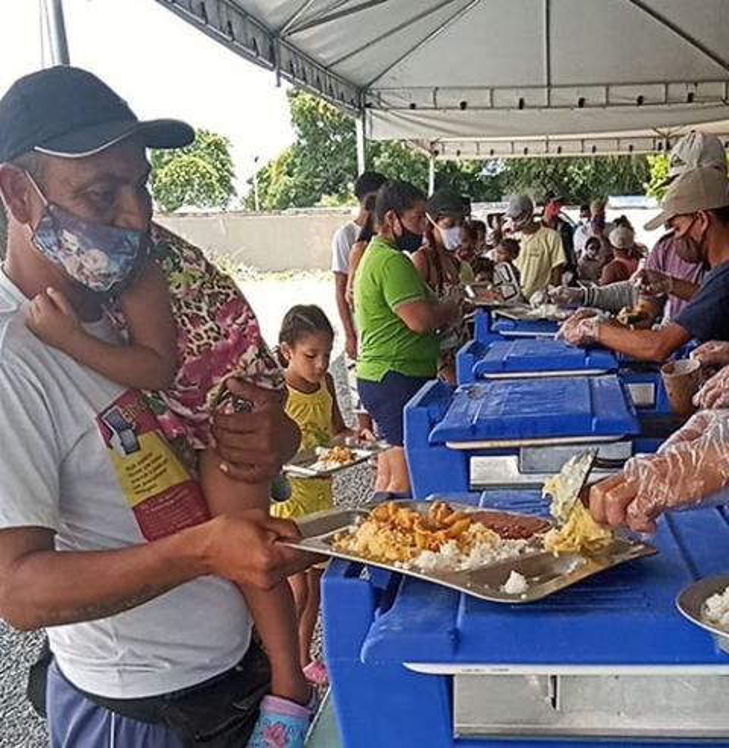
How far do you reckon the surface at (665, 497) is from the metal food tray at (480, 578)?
0.27 meters

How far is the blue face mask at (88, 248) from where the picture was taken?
1.56 meters

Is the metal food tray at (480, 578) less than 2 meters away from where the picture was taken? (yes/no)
yes

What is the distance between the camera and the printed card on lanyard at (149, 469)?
1.56 meters

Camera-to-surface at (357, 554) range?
1.53 meters

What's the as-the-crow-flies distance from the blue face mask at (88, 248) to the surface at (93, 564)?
0.35 meters

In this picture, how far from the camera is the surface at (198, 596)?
1.60 meters

